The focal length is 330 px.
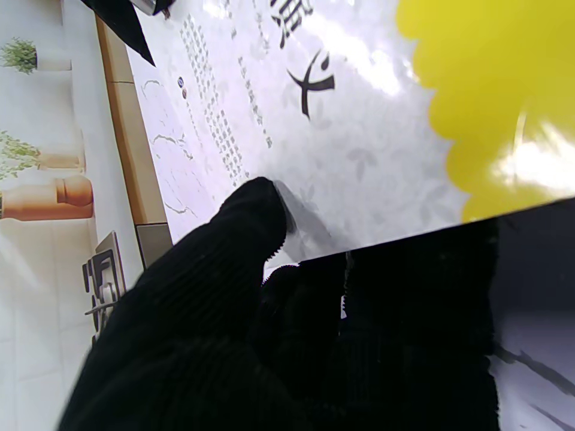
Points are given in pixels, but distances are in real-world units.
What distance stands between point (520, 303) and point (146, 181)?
0.687 meters

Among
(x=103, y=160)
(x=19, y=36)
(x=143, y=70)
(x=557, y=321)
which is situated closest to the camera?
(x=557, y=321)

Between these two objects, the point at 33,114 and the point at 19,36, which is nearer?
the point at 33,114

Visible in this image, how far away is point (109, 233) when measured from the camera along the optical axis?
1.901 feet

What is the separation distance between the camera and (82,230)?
1.845 ft

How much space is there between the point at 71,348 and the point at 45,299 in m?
0.087

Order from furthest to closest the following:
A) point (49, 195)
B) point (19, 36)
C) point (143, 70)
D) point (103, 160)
point (19, 36)
point (103, 160)
point (49, 195)
point (143, 70)

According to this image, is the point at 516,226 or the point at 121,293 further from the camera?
the point at 121,293

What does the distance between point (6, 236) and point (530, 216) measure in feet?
2.164

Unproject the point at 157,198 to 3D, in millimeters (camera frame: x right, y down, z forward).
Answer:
(-258, -33, 656)

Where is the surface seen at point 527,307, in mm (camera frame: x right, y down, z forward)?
(63, 24, 83)

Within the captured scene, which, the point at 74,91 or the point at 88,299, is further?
the point at 74,91

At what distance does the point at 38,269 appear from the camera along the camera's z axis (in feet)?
1.649

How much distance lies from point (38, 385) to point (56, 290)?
133 mm

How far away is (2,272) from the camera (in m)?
0.482

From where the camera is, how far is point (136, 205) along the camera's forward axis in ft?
2.068

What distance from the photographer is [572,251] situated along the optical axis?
74 millimetres

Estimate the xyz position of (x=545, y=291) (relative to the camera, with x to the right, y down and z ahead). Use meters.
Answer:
(0.065, 0.019, 0.080)

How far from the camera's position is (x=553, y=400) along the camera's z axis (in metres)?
0.079

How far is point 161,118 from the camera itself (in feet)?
1.361

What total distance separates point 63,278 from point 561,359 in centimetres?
60.2

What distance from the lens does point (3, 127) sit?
24.29 inches
